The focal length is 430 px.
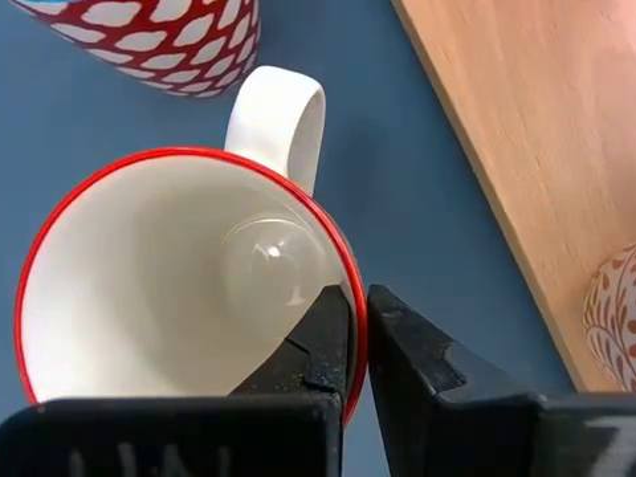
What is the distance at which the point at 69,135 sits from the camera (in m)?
0.255

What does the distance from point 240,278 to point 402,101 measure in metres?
0.145

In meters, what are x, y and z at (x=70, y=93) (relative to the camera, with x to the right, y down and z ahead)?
(-0.147, -0.086, 0.257)

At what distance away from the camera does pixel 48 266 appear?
10.7 cm

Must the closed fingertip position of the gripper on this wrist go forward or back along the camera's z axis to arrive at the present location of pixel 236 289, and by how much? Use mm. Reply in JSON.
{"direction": "forward", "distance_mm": 41}

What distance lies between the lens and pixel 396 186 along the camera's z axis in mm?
233

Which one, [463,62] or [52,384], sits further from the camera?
[463,62]

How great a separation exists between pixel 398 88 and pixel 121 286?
0.593 feet

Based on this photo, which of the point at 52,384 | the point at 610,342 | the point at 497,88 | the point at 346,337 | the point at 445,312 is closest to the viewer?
the point at 346,337

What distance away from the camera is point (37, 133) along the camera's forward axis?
0.257m

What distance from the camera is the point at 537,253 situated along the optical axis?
0.551 feet

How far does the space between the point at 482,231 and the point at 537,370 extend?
0.076 m

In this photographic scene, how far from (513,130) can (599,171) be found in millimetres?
38

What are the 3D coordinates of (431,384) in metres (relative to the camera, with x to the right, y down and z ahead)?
(0.016, 0.021, 0.061)

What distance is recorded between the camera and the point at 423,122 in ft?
0.768

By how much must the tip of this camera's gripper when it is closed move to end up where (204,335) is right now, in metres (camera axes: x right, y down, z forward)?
(-0.050, 0.013, 0.033)

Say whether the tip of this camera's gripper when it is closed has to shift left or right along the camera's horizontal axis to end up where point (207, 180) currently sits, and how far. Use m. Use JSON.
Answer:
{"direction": "left", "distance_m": 0.042}

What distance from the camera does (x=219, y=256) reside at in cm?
14.7

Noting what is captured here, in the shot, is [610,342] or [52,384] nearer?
[52,384]

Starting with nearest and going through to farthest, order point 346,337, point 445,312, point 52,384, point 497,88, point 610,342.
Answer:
point 346,337, point 52,384, point 610,342, point 497,88, point 445,312

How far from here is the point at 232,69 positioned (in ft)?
0.664

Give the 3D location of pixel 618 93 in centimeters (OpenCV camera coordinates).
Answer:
(12.1, -5.8, 16.9)

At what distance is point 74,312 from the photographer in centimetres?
11.3

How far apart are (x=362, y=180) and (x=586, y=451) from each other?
20.4cm

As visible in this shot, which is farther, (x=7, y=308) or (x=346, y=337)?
(x=7, y=308)

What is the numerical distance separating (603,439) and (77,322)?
0.385 ft

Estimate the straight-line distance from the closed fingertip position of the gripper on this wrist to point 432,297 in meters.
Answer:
0.126
